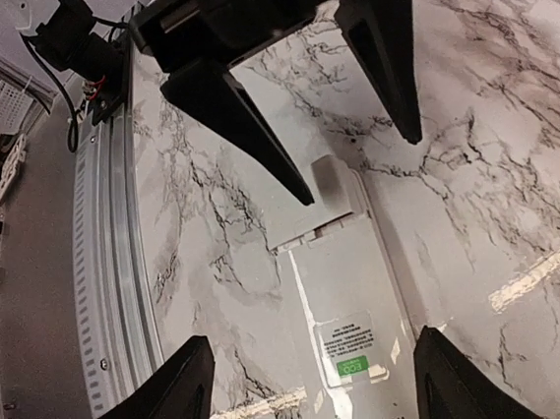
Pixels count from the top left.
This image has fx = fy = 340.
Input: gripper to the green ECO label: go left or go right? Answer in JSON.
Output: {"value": "right"}
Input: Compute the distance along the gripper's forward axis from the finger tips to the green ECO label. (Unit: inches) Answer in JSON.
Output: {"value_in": 0.9}
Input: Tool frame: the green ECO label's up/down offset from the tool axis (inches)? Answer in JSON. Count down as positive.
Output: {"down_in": 1.8}
